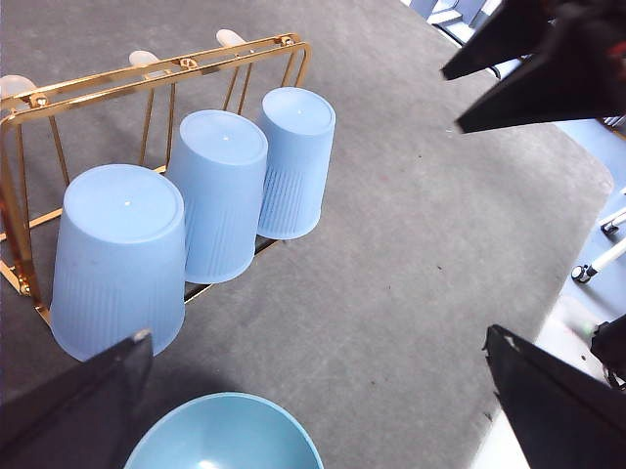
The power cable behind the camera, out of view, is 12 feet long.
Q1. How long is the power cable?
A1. 12 feet.

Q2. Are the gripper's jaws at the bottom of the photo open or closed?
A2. Open.

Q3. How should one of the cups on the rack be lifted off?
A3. Grip its sides gently and lift.

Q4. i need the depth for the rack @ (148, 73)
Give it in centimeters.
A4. 26.2 cm

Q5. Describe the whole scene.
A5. Three light blue cups hang upside down on a gold-coloured wire rack on a grey surface. Another round, light blue item is partly in view at the bottom, and dark gripper parts show at the edges. On the right, past the edge of the surface, there is a white base with caster wheels.

